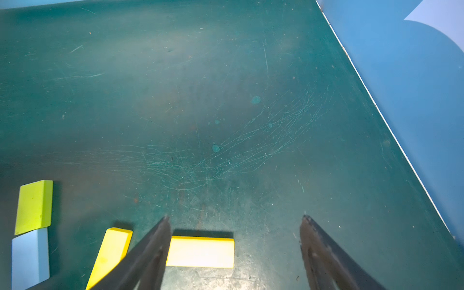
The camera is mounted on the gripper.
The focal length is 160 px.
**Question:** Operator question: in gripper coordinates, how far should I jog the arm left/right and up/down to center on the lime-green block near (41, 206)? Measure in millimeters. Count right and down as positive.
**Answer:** [-268, 93]

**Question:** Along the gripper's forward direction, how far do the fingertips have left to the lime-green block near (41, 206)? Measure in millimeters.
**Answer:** 99

